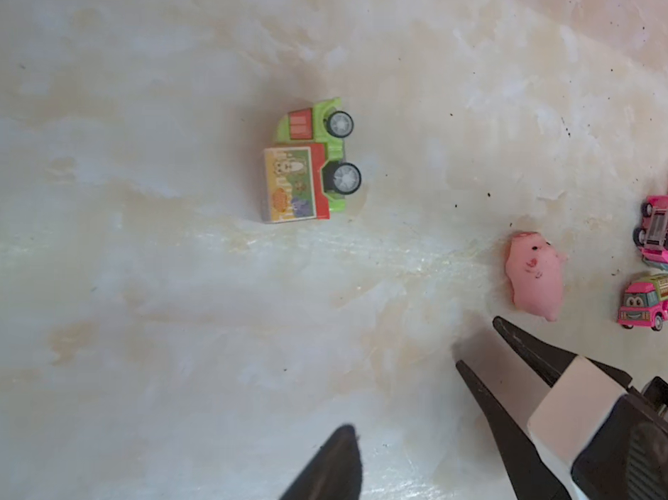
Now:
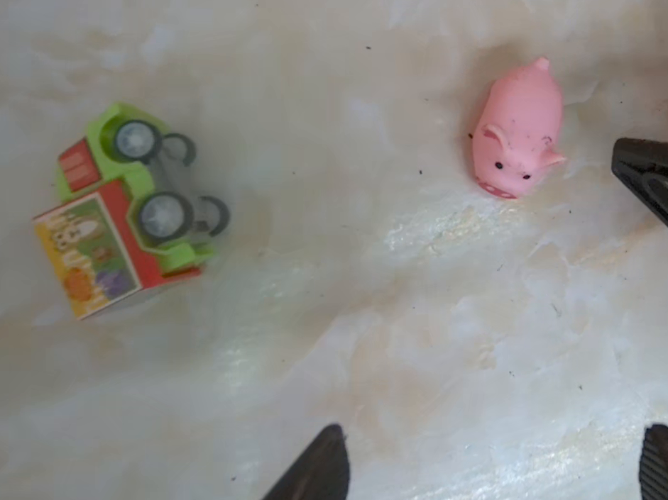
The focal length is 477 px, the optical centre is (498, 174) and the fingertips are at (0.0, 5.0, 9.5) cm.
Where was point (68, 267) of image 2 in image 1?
[278, 186]
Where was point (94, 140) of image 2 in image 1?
[319, 114]
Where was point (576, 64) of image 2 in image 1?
[554, 176]
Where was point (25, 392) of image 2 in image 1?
[175, 257]
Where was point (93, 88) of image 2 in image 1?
[288, 67]
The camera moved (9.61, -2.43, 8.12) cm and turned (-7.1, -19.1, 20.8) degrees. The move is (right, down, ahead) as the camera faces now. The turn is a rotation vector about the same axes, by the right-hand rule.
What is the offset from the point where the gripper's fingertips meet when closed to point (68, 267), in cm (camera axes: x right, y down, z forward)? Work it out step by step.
Match in image 1: (278, 186)
Lens distortion: small
With the camera's turn undone = (278, 186) rotated by (7.1, 19.1, -20.8) degrees = (455, 172)
Parallax in x = 455 − 68 = 387 px
Pixels from centre = 455 − 498 = -43 px
Depth = (focal length × move right − pixels from centre × move ahead) / parallax = (477 × 9.61 − (-43) × 8.12) / 387 = (4583.97 − (-349.16)) / 387 = 4933.13 / 387 = 12.7 cm
Right of the camera ≈ -11.5 cm
Down from the camera ≈ 2.3 cm
From the fingertips = (right, down, depth) − fingertips = (-11.5, 2.3, 12.7) − (0.0, 5.0, 9.5) = (-11.5, -2.7, 3.2) cm
Between the fingers? no
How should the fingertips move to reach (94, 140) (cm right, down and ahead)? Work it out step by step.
Match in image 1: (319, 114)
Lens distortion: small
With the camera's turn undone = (319, 114) rotated by (7.1, 19.1, -20.8) degrees = (462, 97)
Parallax in x = 462 − 94 = 368 px
Pixels from centre = 462 − 498 = -36 px
Depth = (focal length × move right − pixels from centre × move ahead) / parallax = (477 × 9.61 − (-36) × 8.12) / 368 = (4583.97 − (-292.32)) / 368 = 4876.29 / 368 = 13.3 cm
Right of the camera = (x − centre x) × depth / focal length = (94 − 498) × 13.3 / 477 = -11.3 cm
Down from the camera = (y − centre y) × depth / focal length = (140 − 174) × 13.3 / 477 = -0.9 cm
From the fingertips = (right, down, depth) − fingertips = (-11.3, -0.9, 13.3) − (0.0, 5.0, 9.5) = (-11.3, -5.9, 3.8) cm
Between the fingers? no
